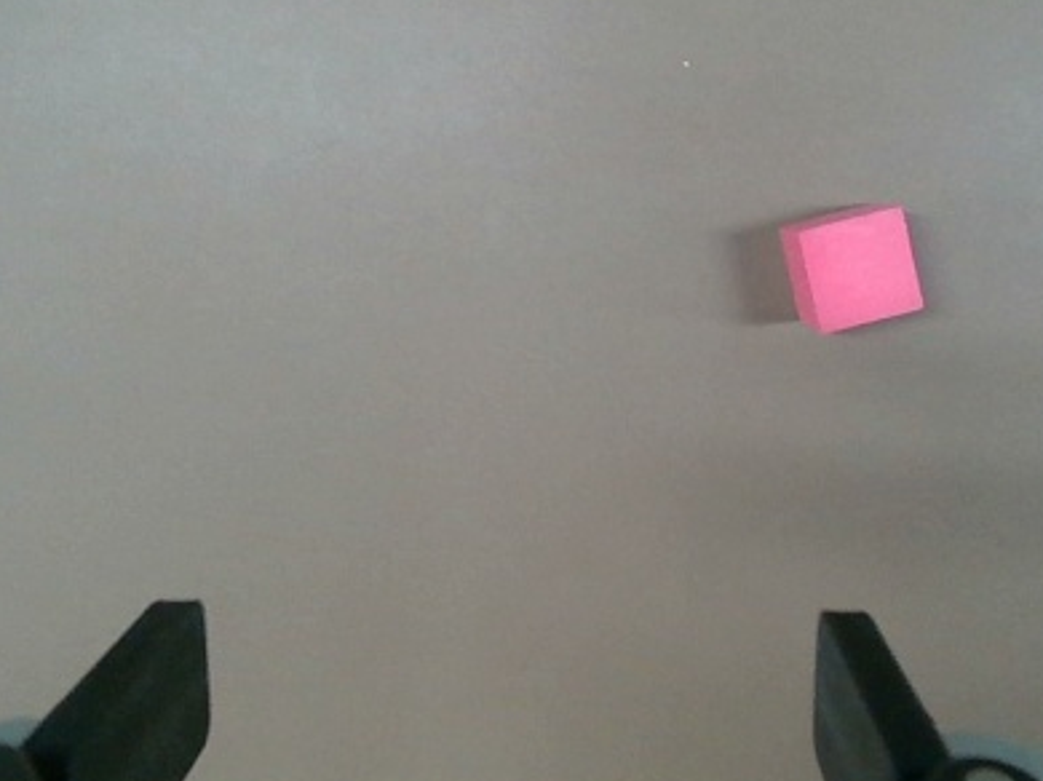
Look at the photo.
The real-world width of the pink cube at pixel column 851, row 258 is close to 6.6 cm.
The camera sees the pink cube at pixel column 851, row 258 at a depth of 57.5 cm.
